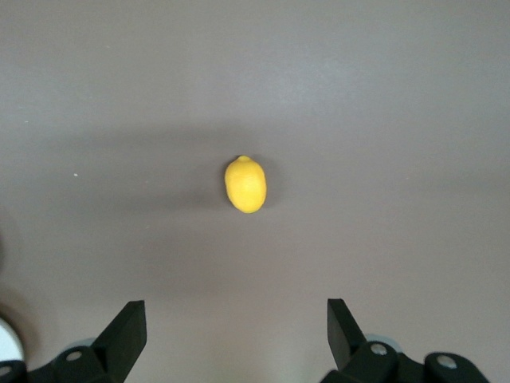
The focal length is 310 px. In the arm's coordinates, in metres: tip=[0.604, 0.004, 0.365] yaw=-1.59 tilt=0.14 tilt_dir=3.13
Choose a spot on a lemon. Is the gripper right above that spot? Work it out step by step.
Lemon: pixel (245, 177)
Where the gripper would land: (247, 180)
Error right in the picture ≈ -0.003 m
Error up in the picture ≈ 0.005 m
Picture right, in the arm's axes = (cos(yaw), sin(yaw)) = (cos(-1.59), sin(-1.59)) = (-0.019, -1.000)
Picture up, in the arm's axes = (-sin(yaw), cos(yaw)) = (1.000, -0.019)
Move = error right * picture right + error up * picture up = -0.003 * (-0.019, -1.000) + 0.005 * (1.000, -0.019) = (0.005, 0.003) m
Goal = tip + move = (0.604, 0.004) + (0.005, 0.003) = (0.609, 0.007) m
Length of the move = sqrt(0.005^2 + 0.003^2) = 0.006 m
Lined up (within 0.02 m)? 0.006 < 0.02, so yes
